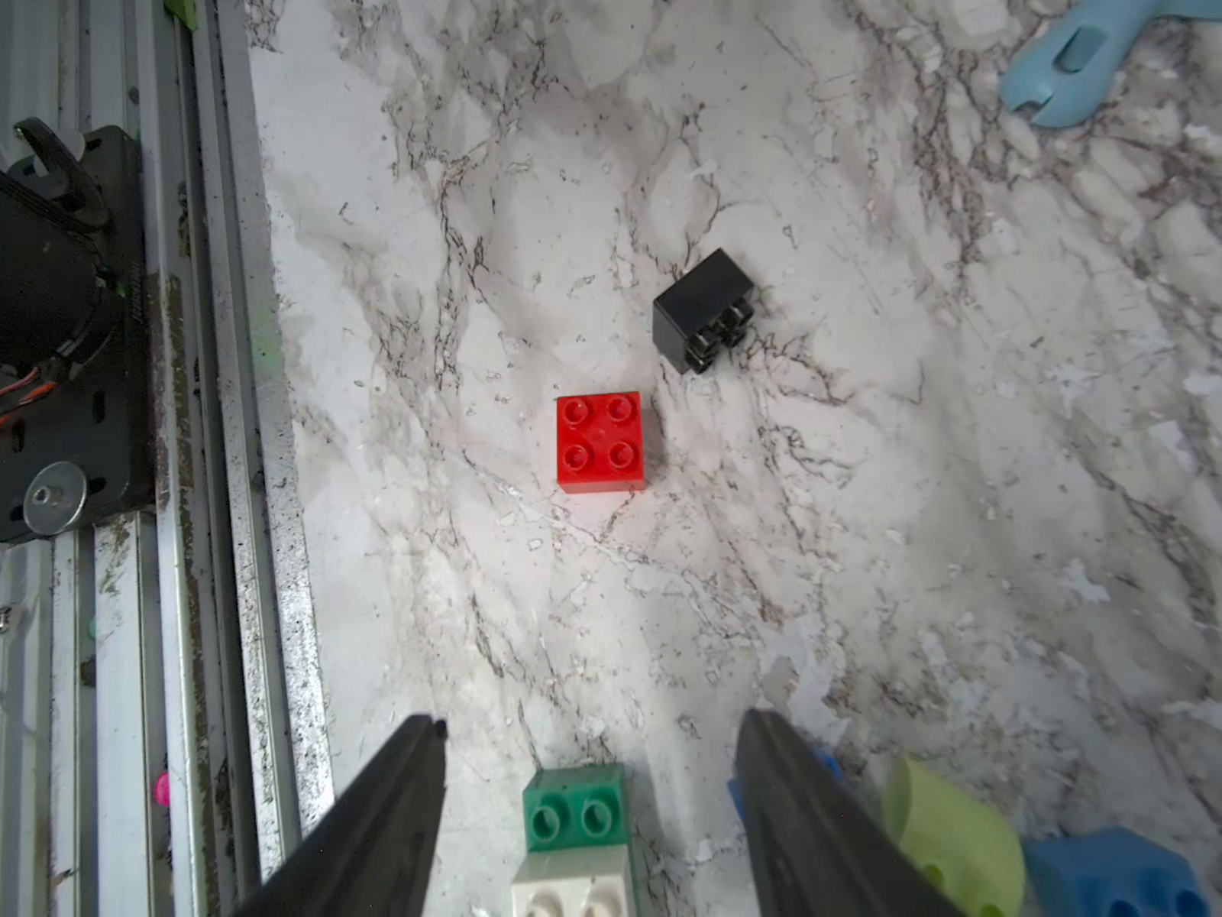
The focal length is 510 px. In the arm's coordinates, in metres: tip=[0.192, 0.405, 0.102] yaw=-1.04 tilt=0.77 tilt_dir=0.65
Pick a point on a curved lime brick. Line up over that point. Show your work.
Curved lime brick: at (958, 842)
Spot straight below the gripper: (608, 688)
Gap right in the image ≈ 0.101 m
Gap up in the image ≈ -0.034 m
Image right, in the arm's axes = (cos(yaw), sin(yaw)) = (cos(-1.04), sin(-1.04)) = (0.506, -0.862)
Image up, in the arm's axes = (-sin(yaw), cos(yaw)) = (0.862, 0.506)
Move = gap right * image right + gap up * image up = 0.101 * (0.506, -0.862) + (-0.034) * (0.862, 0.506) = (0.022, -0.104) m
New position = tip + move = (0.192, 0.405) + (0.022, -0.104) = (0.214, 0.301) m
Distance to move = sqrt(0.022^2 + (-0.104)^2) = 0.106 m
Lined up already (within 0.02 m)? 0.106 >= 0.02, so no
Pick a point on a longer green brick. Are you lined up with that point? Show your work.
Longer green brick: at (577, 797)
Spot straight below the gripper: (608, 688)
Gap right in the image ≈ -0.009 m
Gap up in the image ≈ -0.029 m
Image right, in the arm's axes = (cos(yaw), sin(yaw)) = (cos(-1.04), sin(-1.04)) = (0.506, -0.862)
Image up, in the arm's axes = (-sin(yaw), cos(yaw)) = (0.862, 0.506)
Move = gap right * image right + gap up * image up = -0.009 * (0.506, -0.862) + (-0.029) * (0.862, 0.506) = (-0.030, -0.007) m
New position = tip + move = (0.192, 0.405) + (-0.030, -0.007) = (0.162, 0.398) m
Distance to move = sqrt((-0.030)^2 + (-0.007)^2) = 0.031 m
Lined up (within 0.02 m)? 0.031 >= 0.02, so no
